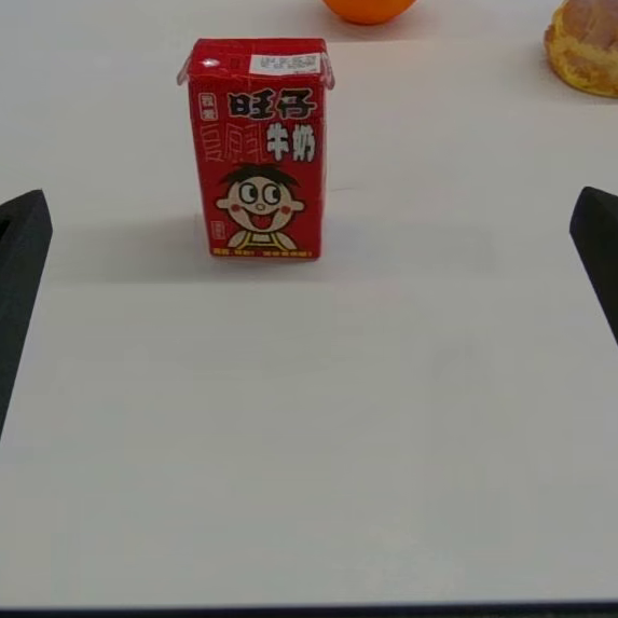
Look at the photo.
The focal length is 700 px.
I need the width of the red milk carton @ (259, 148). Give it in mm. About 48 mm
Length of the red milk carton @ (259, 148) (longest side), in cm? About 8.9 cm
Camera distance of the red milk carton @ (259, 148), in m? About 0.261 m
